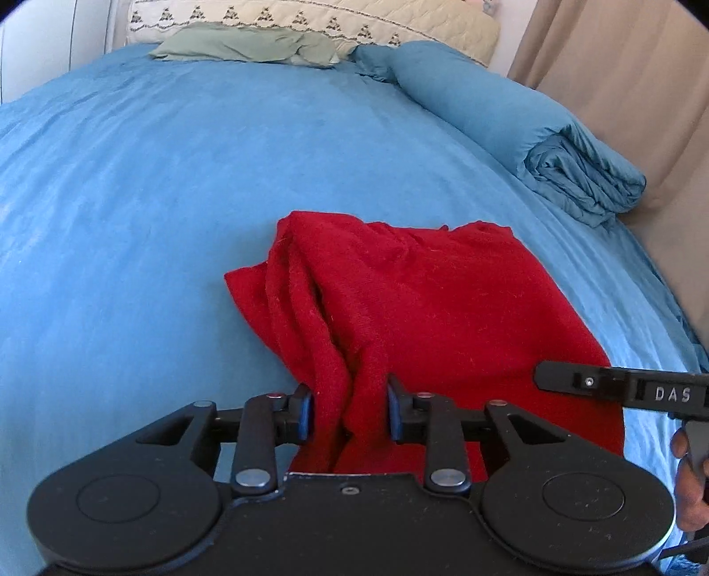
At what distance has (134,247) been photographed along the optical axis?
20.4cm

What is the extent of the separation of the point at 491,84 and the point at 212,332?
30.02 inches

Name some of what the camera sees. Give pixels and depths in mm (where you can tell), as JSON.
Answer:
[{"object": "beige curtain", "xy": [642, 66]}, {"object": "blue bedspread", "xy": [155, 186], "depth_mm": 261}, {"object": "folded blue duvet", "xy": [553, 146], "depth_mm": 496}, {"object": "cream headboard", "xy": [309, 19]}, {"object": "green pillow", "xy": [248, 44], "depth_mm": 842}, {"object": "red fleece garment", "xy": [425, 301]}]

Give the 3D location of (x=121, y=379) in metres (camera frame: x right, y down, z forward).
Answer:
(-0.122, 0.038, 0.142)

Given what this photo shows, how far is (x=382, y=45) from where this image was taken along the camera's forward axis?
3.963 feet

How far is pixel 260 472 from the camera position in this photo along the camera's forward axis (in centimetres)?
6.2

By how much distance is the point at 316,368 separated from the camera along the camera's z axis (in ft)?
0.452

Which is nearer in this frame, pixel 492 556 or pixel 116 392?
pixel 492 556

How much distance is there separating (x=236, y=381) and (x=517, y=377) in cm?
15.8

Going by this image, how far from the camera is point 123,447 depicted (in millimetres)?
61

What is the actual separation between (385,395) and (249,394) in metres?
0.075

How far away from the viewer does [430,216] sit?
350mm

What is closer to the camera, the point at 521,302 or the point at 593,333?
the point at 521,302

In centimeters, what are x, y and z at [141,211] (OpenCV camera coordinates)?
(-17.8, -8.2, 23.2)

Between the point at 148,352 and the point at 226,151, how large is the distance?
0.278 meters

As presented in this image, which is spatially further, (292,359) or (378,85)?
(378,85)

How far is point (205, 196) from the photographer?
0.881 feet

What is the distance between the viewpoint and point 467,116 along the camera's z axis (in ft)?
2.022
